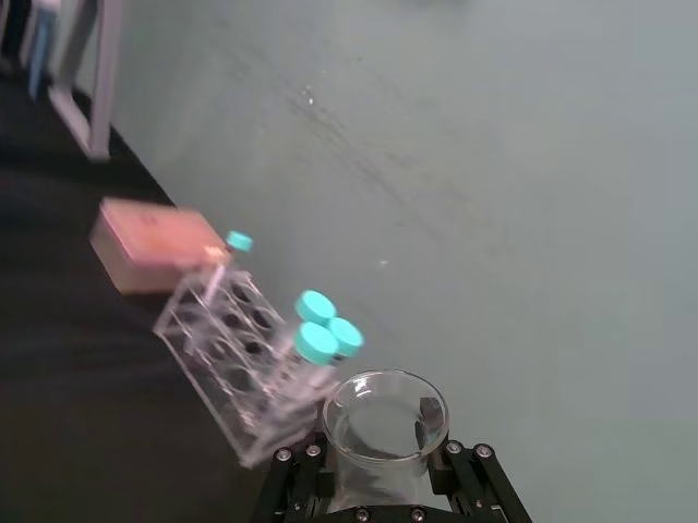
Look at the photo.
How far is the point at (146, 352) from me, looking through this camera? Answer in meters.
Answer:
0.39 m.
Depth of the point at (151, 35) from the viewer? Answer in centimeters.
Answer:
112 cm.
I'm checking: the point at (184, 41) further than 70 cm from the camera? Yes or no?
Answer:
Yes.
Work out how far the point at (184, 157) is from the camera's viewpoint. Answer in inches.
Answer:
42 in.
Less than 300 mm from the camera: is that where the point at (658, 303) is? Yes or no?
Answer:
No.
